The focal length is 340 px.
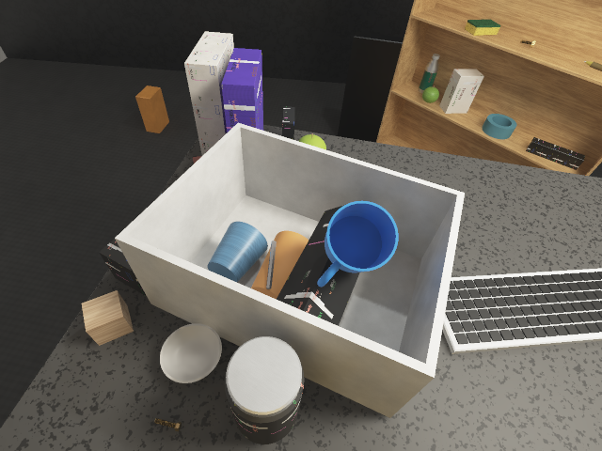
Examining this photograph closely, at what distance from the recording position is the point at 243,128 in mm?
604

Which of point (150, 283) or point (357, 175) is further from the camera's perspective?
point (357, 175)

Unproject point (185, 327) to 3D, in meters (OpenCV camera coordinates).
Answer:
(-0.172, 0.152, 0.507)

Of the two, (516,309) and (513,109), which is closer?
(516,309)

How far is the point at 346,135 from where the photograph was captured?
2418 mm

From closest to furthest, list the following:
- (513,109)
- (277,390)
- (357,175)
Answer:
(277,390) < (357,175) < (513,109)

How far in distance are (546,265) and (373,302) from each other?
1.187 ft

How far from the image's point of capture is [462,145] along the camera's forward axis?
5.431 ft

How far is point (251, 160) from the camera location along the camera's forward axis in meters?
0.650

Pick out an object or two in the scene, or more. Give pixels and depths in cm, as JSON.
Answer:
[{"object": "keyboard", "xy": [523, 310], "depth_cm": 56.9}, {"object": "cube", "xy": [106, 318], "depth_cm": 48.3}, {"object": "mug", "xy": [359, 239], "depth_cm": 48.3}]

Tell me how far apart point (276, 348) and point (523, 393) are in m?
0.390

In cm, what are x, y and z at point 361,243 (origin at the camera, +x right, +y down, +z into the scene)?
(8.6, 2.6, 48.1)

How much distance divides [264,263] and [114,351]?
25.4cm

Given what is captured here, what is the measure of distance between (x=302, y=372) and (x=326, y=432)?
0.454 ft

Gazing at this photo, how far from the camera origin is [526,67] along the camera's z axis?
1.311m

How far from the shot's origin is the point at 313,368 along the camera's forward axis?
0.455 m

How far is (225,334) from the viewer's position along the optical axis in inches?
20.01

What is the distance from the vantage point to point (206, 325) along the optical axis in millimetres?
510
